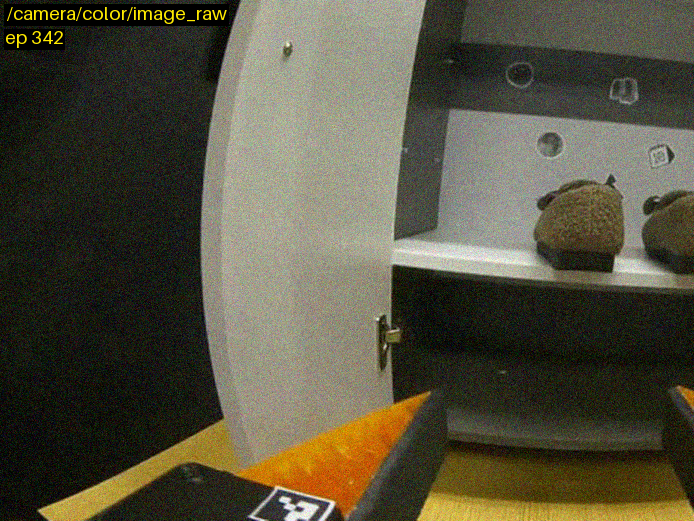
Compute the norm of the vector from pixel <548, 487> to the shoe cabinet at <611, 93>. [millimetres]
Approx. 596mm.
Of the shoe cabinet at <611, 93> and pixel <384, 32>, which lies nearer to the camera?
Pixel <384, 32>.
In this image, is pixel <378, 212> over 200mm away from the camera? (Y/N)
Y.
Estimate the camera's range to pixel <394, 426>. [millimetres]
Approx. 141mm.
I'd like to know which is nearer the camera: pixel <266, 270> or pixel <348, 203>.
Pixel <266, 270>.
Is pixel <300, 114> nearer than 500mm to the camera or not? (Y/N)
Y.
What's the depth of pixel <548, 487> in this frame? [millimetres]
Approx. 444mm.
